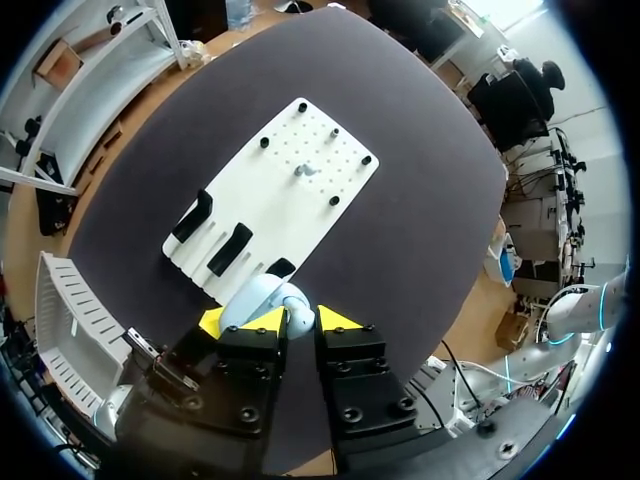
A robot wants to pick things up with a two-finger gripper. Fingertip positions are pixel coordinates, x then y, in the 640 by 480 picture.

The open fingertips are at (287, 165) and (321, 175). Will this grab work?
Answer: Yes

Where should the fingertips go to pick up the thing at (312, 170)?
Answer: [[283, 183], [324, 163]]

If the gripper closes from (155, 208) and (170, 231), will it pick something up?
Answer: No

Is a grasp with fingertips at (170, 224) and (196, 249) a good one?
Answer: Yes

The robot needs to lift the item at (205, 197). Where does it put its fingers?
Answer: [[185, 208], [209, 230]]

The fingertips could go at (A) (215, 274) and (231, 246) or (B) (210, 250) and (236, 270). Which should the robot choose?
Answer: B

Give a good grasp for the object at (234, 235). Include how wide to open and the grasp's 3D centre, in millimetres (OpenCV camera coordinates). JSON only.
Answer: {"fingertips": [[219, 238], [245, 261]], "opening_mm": 42, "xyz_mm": [-91, 20, 245]}

